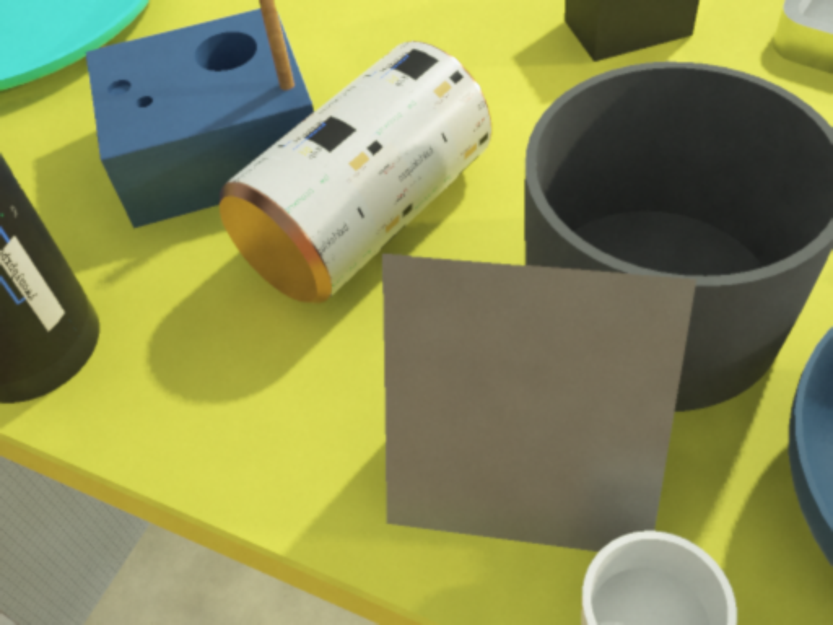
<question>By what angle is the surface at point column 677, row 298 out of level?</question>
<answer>Roughly 65 degrees.</answer>
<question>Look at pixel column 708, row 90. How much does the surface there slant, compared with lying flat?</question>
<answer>Roughly 90 degrees.</answer>
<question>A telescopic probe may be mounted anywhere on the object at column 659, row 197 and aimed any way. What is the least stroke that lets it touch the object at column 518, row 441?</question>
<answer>Roughly 0.012 m.</answer>
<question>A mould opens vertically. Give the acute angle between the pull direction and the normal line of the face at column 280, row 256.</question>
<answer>Roughly 90 degrees.</answer>
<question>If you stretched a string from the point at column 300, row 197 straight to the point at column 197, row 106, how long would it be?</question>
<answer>Roughly 0.101 m.</answer>
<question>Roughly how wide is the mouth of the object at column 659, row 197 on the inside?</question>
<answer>Roughly 0.108 m.</answer>
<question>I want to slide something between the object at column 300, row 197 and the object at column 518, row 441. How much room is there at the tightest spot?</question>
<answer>Roughly 0.056 m.</answer>
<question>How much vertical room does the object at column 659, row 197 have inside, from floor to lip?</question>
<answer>Roughly 0.081 m.</answer>
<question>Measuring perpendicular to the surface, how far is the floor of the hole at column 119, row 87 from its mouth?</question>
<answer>Roughly 0.003 m.</answer>
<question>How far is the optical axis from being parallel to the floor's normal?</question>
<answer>Roughly 37 degrees.</answer>
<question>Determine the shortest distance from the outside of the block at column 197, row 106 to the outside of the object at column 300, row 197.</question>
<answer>Roughly 0.005 m.</answer>
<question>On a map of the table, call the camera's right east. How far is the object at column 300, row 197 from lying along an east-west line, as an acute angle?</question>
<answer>Roughly 50 degrees.</answer>
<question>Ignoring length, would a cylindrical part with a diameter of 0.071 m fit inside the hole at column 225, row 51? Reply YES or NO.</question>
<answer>NO.</answer>
